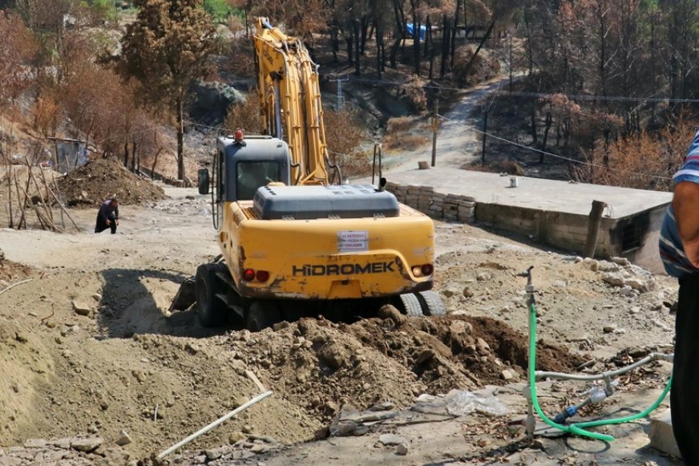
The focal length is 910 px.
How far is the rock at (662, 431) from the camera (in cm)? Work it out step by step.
Edges: (664, 409), (676, 458)
Actual span ≈ 28.9 cm
Span in pixels = √((676 − 664)² + (458 − 409)²) = 50 px
Distance from the camera = focal length × actual span ÷ span in pixels = 910 × 28.9 ÷ 50 = 526.0 cm
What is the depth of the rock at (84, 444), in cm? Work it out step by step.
Edges: (69, 446), (103, 443)
Actual span ≈ 25.3 cm
Span in pixels = √((103 − 69)² + (446 − 443)²) = 34 px
Distance from the camera = focal length × actual span ÷ span in pixels = 910 × 25.3 ÷ 34 = 677.1 cm
